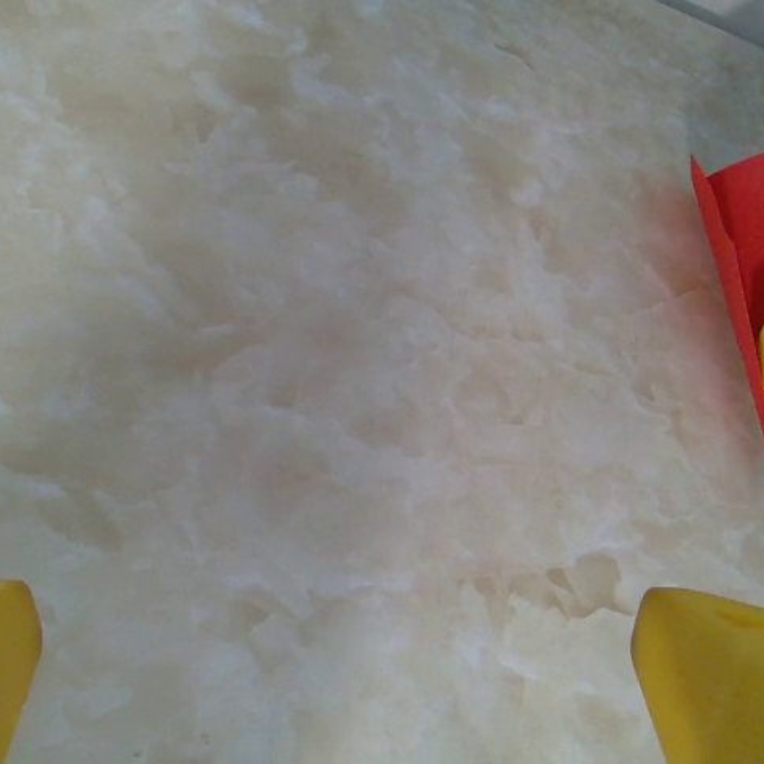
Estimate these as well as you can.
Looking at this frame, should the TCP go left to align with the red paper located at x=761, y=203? no
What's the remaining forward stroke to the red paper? roughly 0.275 m
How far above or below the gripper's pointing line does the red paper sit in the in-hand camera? 0.015 m up
